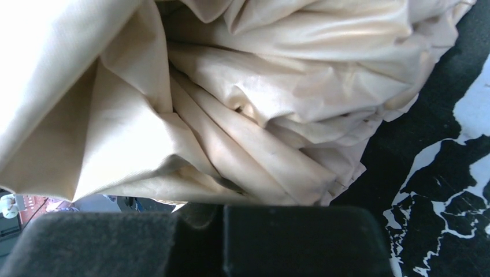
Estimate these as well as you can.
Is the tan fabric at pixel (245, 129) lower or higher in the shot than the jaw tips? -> Higher.
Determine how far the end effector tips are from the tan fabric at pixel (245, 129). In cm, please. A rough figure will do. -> 8 cm.
